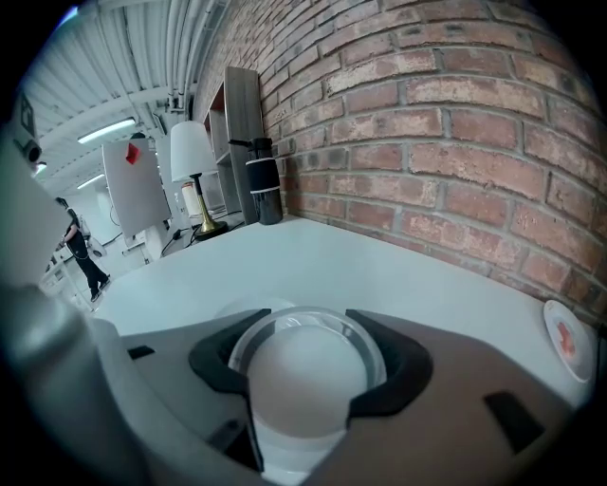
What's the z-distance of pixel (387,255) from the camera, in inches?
Roughly 9.5in from the viewpoint.

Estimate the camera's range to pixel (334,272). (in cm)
Maybe 21.7cm.

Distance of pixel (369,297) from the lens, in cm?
Roughly 16.7cm from the viewpoint.

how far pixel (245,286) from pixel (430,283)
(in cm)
Estimated: 27.7cm.

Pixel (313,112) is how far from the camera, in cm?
Looks like 28.7cm.

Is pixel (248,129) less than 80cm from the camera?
yes

